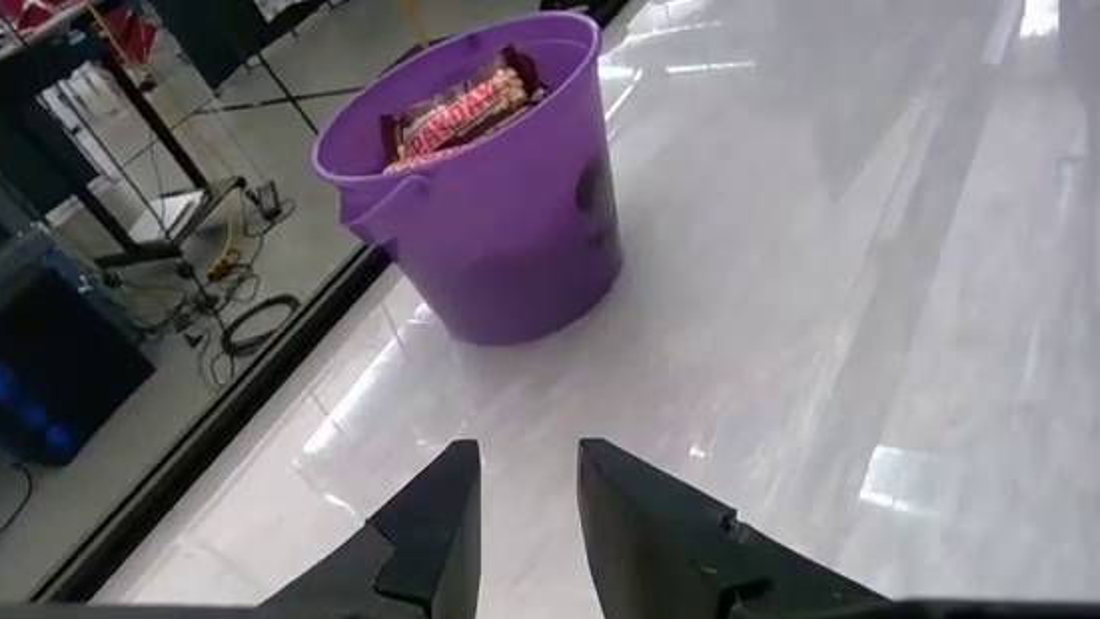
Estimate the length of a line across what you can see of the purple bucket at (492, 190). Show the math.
Actual size ≈ 12.5 cm
Edge pixels: (339, 194), (609, 171)
Apparent size = sqrt((609 - 339)^2 + (194 - 171)^2) = 271 px
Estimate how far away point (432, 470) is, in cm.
9.2
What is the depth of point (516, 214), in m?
0.276
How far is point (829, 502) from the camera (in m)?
0.217
